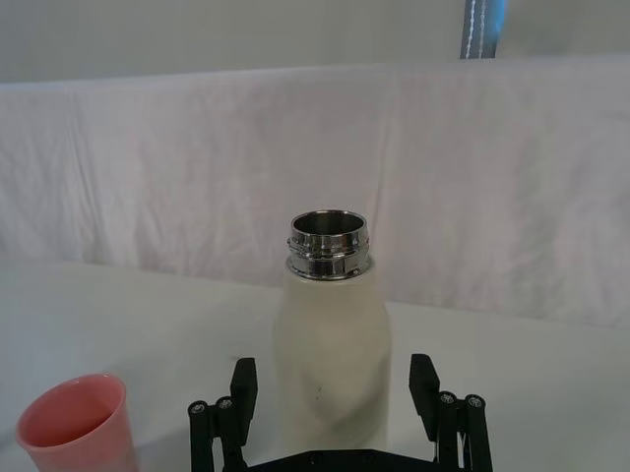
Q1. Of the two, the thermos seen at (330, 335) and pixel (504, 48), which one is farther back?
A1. pixel (504, 48)

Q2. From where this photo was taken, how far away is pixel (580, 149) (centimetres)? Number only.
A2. 46.6

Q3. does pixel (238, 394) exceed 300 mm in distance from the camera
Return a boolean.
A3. false

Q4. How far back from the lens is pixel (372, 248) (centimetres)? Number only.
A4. 58.5

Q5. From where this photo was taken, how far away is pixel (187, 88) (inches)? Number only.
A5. 22.9

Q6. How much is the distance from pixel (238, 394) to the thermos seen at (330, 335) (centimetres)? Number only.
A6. 5.0

